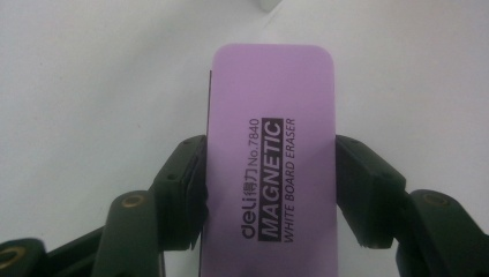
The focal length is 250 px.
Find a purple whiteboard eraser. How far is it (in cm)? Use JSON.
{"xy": [269, 237], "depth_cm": 7.9}
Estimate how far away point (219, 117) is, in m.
0.084
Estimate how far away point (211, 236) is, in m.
0.079
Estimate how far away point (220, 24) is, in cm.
16.9
